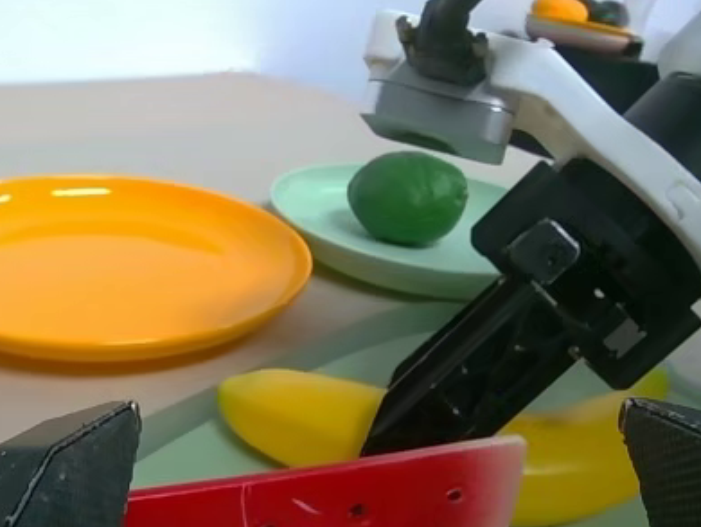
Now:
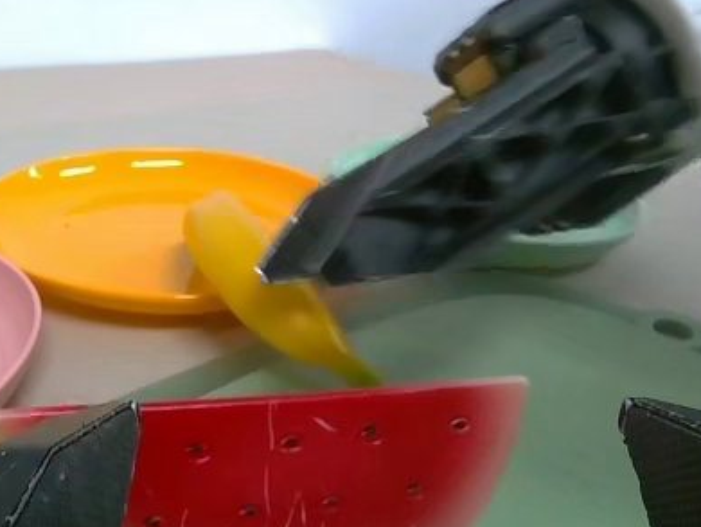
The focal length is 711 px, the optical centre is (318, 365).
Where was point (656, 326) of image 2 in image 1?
hidden
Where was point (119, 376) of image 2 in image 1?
hidden
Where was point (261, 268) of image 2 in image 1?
moved
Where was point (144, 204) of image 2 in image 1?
[67, 236]
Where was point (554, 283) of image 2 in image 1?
hidden
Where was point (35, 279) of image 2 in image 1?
out of view
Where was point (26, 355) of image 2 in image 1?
out of view
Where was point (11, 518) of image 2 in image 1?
on the gripper
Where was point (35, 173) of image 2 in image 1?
out of view
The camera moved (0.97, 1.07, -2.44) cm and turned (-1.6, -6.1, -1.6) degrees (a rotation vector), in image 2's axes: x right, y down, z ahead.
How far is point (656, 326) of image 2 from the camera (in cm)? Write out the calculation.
In image 1: hidden, so can't triangulate
Estimated depth ≈ 34.8 cm
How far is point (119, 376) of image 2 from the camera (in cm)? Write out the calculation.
In image 1: hidden, so can't triangulate
Estimated depth ≈ 26.9 cm
